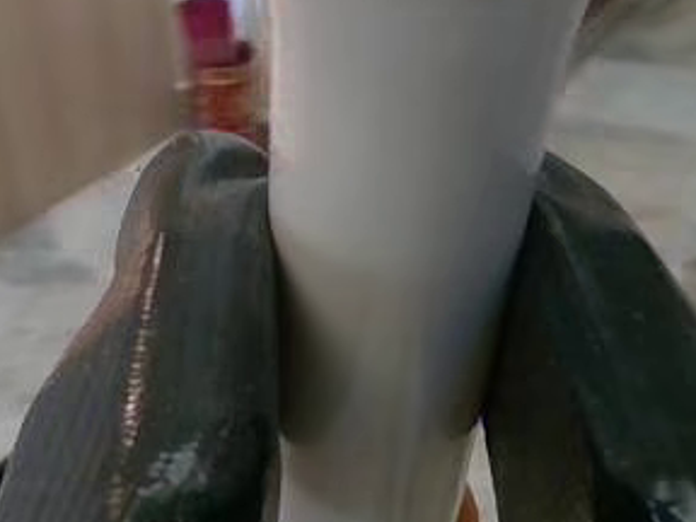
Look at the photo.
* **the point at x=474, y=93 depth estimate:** 6.4 cm
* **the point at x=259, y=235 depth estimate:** 7.8 cm
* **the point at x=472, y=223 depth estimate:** 7.3 cm
